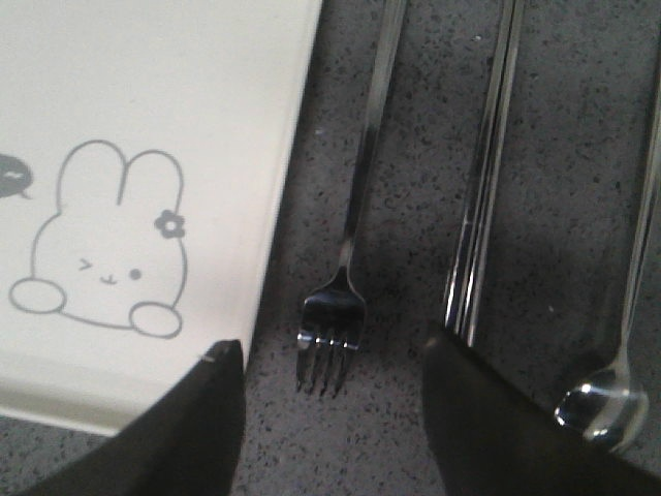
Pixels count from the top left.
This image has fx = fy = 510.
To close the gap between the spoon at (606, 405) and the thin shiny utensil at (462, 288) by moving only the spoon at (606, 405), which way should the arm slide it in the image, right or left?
left
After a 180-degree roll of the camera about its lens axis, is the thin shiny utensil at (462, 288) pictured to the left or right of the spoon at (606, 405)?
right
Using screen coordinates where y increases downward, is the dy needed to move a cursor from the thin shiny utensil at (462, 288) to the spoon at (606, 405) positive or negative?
positive
